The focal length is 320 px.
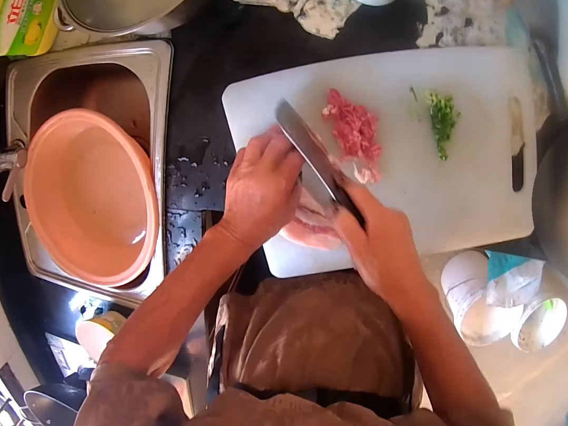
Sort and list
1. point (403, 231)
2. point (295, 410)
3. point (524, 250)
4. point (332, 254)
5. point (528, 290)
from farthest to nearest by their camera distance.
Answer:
point (524, 250)
point (528, 290)
point (332, 254)
point (403, 231)
point (295, 410)

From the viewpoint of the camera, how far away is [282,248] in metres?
0.474

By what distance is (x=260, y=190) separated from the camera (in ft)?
1.174

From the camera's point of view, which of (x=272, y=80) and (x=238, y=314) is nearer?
(x=272, y=80)

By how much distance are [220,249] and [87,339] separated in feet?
1.321

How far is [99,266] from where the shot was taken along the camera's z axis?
2.318 ft

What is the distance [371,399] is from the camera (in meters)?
0.340

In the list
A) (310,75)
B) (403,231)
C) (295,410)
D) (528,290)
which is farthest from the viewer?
(528,290)

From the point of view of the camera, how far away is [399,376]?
0.356 meters

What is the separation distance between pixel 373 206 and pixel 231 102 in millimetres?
231

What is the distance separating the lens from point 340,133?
39.7 cm

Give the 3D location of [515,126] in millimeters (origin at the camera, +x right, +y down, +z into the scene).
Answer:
(337, -136, 372)

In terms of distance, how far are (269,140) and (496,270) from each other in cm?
84.0

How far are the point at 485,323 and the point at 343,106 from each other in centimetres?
126.7

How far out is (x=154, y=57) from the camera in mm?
396

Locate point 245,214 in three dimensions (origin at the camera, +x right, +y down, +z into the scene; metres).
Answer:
(-0.043, 0.001, 0.366)

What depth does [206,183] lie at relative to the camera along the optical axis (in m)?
0.465

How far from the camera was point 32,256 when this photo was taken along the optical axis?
564 millimetres

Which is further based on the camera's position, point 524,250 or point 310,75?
point 524,250

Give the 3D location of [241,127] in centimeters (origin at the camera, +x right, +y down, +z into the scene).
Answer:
(-5.6, -11.4, 41.6)

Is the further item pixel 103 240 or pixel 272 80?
pixel 103 240

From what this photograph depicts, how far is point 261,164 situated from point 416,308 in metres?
0.224

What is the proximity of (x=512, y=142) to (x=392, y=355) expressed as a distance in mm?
350
